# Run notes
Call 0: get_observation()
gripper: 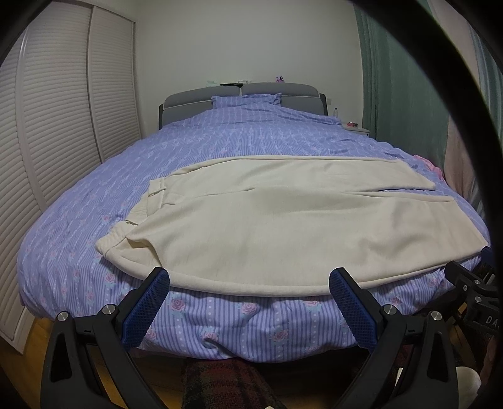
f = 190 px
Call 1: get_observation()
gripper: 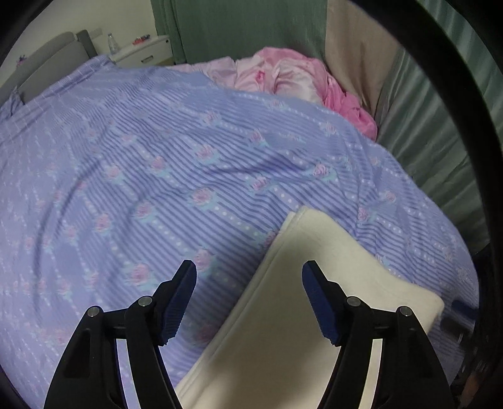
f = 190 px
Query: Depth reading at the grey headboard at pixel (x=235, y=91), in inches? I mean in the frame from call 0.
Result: Roughly 72.1 inches from the viewpoint.
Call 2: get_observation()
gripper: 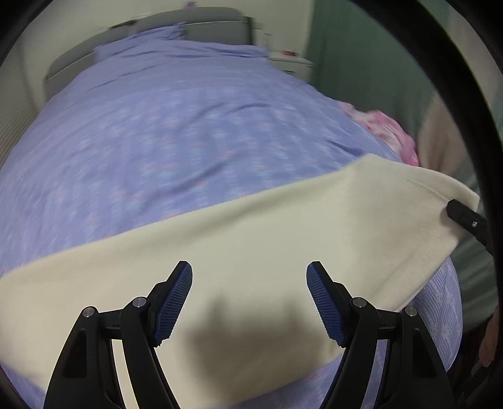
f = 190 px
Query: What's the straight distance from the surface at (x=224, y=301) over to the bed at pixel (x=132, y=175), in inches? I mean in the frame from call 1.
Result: roughly 7.2 inches
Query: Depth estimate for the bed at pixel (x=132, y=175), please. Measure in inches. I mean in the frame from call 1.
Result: 8.2 inches or so.
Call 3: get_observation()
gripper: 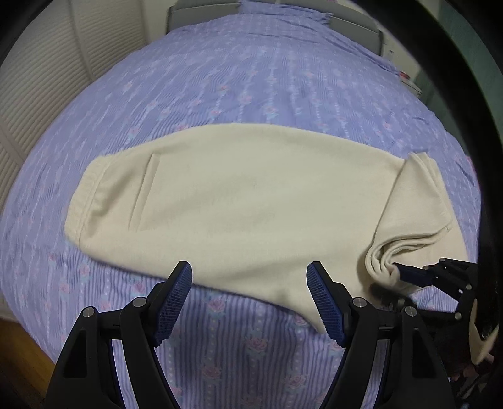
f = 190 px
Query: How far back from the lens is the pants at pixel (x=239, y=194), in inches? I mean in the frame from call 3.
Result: Its depth is about 8.6 inches.
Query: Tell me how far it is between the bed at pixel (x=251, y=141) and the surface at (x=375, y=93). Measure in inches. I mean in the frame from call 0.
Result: Close to 75.4 inches.
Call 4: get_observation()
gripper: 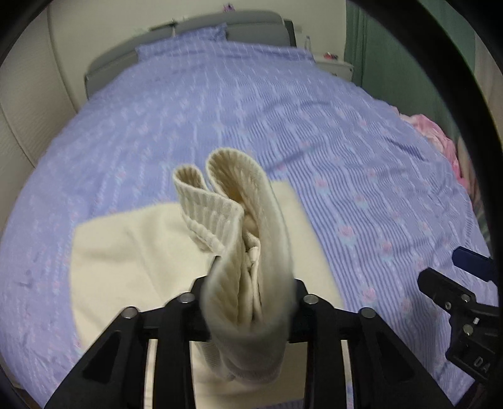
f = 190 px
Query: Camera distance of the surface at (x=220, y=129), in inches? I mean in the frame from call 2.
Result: The surface at (x=220, y=129) sits about 14.6 inches away.
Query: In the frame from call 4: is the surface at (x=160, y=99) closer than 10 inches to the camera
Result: no
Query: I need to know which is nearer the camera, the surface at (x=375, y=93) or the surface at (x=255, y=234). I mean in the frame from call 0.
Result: the surface at (x=255, y=234)
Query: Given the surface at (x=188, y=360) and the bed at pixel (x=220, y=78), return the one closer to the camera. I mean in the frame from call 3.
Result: The surface at (x=188, y=360) is closer.
